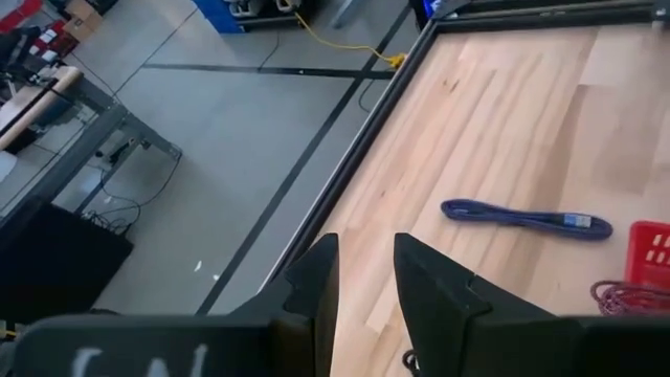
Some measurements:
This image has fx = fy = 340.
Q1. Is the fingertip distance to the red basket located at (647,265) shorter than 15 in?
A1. yes

